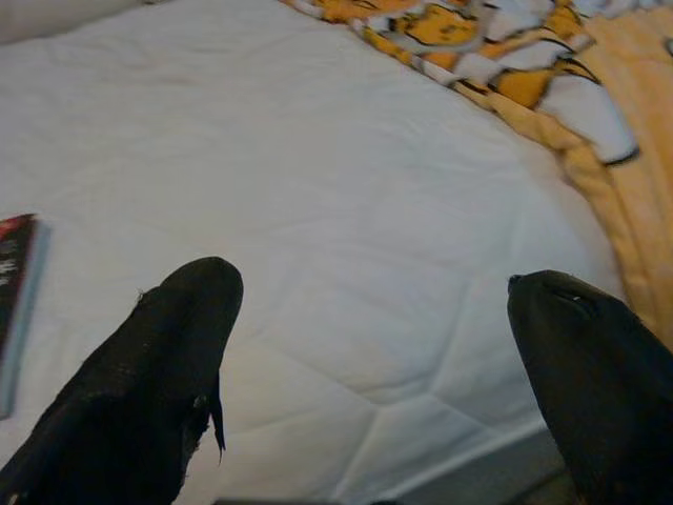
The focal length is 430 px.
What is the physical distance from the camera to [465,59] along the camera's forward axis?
518 millimetres

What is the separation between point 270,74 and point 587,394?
0.636m

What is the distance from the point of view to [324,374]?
0.286 metres

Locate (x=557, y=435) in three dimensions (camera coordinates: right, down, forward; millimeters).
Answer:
(41, 33, 79)

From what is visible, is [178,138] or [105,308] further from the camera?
[178,138]

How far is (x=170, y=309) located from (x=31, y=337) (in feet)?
1.061

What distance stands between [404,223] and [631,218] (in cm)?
17.6

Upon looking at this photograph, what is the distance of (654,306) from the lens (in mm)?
326

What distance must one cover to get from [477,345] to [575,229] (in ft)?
0.431

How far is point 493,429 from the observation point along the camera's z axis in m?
0.313

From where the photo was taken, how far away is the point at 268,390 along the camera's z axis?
280 mm

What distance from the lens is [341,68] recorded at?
59.8 cm

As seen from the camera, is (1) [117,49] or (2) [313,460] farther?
(1) [117,49]

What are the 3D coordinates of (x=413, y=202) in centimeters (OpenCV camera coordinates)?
(6.7, -4.6, 37.4)

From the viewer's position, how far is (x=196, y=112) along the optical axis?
56.6 centimetres

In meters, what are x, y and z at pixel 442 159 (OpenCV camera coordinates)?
(0.101, -0.093, 0.413)

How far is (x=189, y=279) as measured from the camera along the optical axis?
0.271ft

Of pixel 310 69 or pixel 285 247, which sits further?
pixel 310 69

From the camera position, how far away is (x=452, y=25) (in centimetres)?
60.4

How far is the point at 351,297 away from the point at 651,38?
0.468m

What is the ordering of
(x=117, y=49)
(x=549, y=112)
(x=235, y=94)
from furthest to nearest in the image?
(x=117, y=49), (x=235, y=94), (x=549, y=112)

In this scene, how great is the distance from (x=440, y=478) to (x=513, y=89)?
1.202 feet

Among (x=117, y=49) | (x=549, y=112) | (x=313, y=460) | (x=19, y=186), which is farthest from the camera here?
(x=117, y=49)
